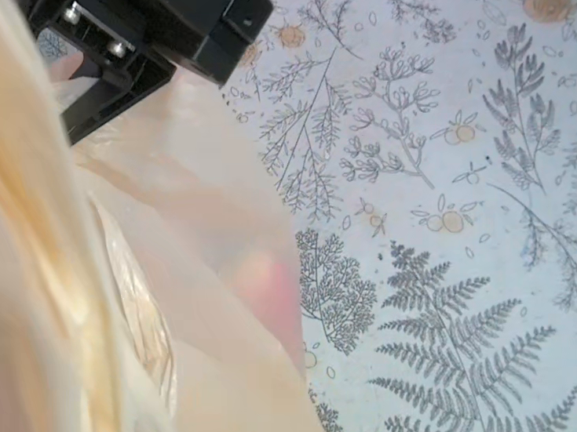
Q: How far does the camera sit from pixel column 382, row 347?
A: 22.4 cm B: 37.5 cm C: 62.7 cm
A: B
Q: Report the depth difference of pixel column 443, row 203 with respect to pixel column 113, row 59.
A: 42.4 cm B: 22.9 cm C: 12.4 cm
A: B
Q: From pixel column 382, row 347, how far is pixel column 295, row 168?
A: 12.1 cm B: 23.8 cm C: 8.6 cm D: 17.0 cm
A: A
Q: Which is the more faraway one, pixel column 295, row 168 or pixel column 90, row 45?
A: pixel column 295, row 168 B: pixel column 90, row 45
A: A
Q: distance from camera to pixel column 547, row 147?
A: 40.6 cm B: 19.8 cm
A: A
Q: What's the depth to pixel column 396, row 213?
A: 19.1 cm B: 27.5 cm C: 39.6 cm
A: C
